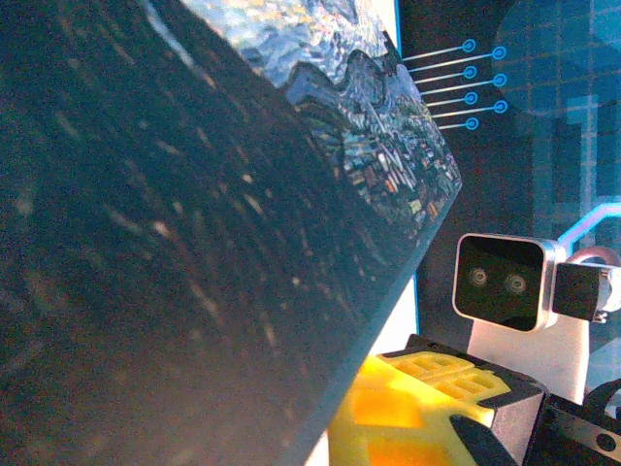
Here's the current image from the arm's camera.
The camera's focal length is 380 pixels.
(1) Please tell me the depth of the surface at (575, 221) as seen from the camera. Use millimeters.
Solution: 527
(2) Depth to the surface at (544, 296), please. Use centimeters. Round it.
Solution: 16
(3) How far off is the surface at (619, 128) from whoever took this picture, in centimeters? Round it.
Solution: 49
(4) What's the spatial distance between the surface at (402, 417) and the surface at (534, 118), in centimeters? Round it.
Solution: 58
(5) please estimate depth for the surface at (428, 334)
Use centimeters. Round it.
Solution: 66
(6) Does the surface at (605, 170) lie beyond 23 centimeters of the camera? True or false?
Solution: True
